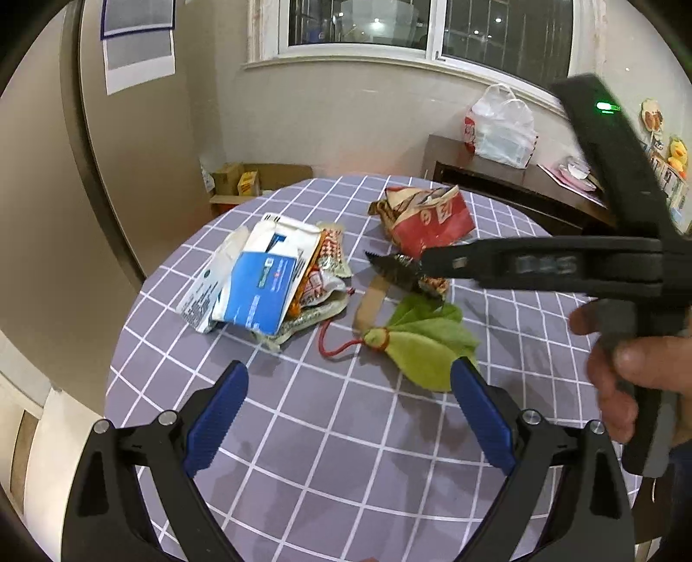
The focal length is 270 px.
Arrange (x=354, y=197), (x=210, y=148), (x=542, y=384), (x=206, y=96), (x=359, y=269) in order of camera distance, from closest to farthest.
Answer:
(x=542, y=384) < (x=359, y=269) < (x=354, y=197) < (x=206, y=96) < (x=210, y=148)

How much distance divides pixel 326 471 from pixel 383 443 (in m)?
0.038

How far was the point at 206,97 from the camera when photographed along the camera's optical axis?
946mm

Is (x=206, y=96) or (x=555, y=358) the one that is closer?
(x=555, y=358)

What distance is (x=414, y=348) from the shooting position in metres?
0.159

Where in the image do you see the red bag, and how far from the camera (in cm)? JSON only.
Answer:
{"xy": [432, 220], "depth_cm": 25.9}

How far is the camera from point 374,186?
362 mm

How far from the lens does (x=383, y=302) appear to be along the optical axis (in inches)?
8.45

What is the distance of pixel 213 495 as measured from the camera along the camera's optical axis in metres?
0.105

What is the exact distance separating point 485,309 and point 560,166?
116.5cm

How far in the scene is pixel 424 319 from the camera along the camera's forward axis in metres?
0.191

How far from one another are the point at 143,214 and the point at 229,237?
70.9cm

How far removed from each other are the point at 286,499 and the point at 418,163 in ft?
3.975

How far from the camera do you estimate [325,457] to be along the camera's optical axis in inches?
5.18

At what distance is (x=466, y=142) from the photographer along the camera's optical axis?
861mm

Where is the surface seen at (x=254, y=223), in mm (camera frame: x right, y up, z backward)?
(-107, 75, -285)

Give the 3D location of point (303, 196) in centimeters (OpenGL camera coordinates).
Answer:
(-5.8, 12.0, -33.0)

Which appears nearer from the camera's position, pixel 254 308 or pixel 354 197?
pixel 254 308
